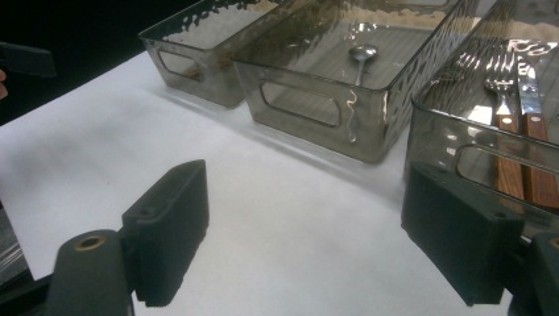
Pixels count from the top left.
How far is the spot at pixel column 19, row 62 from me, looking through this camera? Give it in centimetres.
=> Somewhere near 27.5 cm.
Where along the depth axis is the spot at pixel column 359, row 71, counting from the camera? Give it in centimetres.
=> That's 34.2 cm.
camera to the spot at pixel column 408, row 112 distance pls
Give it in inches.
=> It's about 9.8 in away.
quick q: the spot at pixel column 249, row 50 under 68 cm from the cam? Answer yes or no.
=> yes
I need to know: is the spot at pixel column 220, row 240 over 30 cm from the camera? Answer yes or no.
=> no
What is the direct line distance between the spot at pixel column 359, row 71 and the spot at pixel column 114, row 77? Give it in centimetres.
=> Estimated: 39.8 cm.
